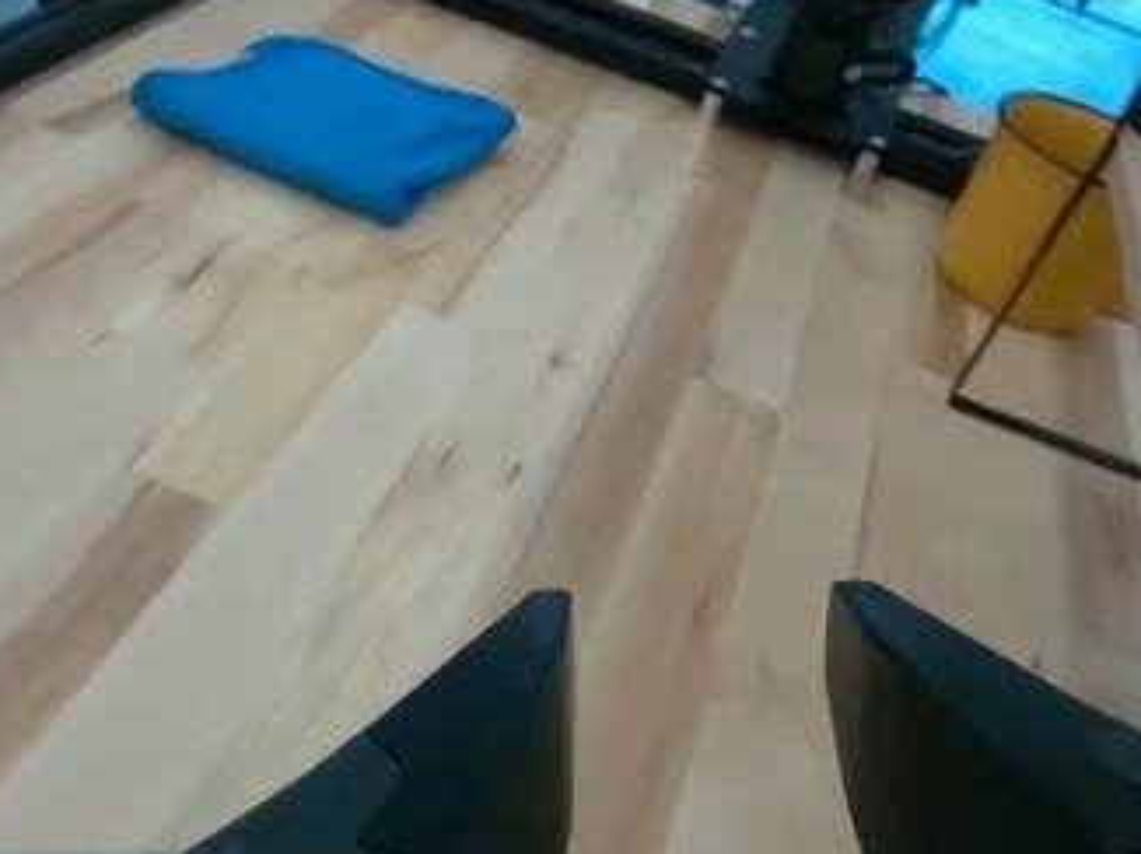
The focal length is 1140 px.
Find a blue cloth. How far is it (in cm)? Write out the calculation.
Position in the image: (313, 113)
Opposite edges: (173, 70), (464, 171)
Size in pixels = sqrt((464 - 173)**2 + (171 - 70)**2) = 308 px
Actual size ~ 15.4 cm
Depth = focal length * actual size / size in pixels = 1140 * 15.4 / 308 = 57.0 cm
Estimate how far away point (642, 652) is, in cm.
39.4
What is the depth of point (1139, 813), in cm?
6.2
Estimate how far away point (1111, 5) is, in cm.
377.1
